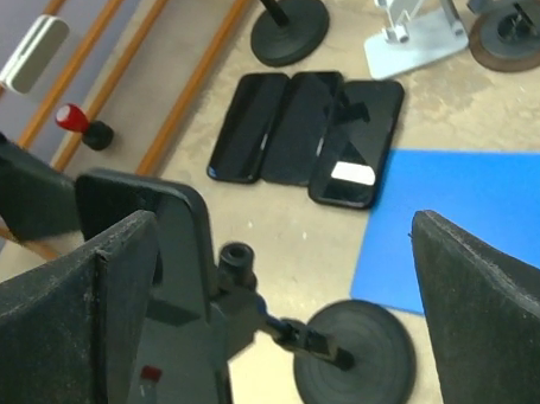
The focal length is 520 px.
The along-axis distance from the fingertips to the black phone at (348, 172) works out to 9.9 in.
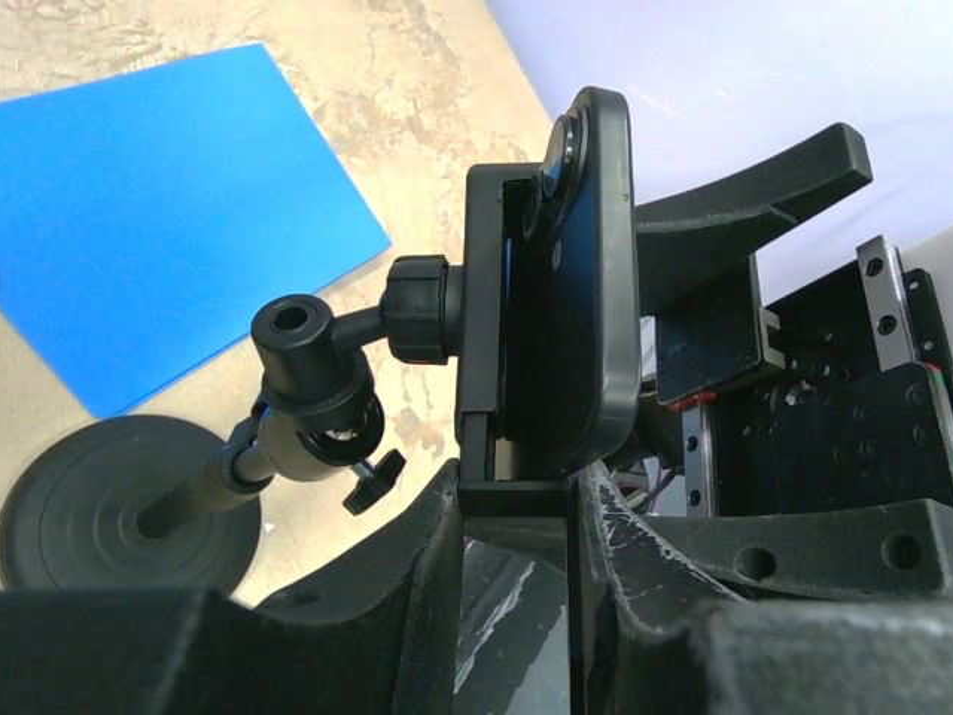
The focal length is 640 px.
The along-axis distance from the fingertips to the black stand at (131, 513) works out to 2.9 in.
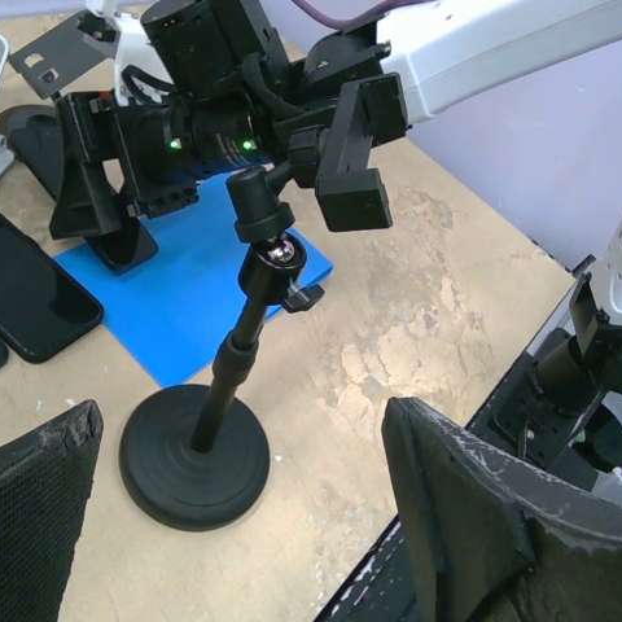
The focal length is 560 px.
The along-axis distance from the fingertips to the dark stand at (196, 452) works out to 4.7 in.
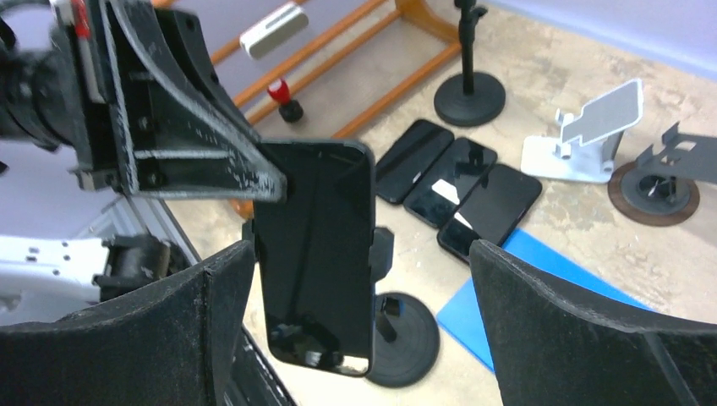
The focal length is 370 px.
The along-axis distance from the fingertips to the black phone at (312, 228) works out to 1.4 in.
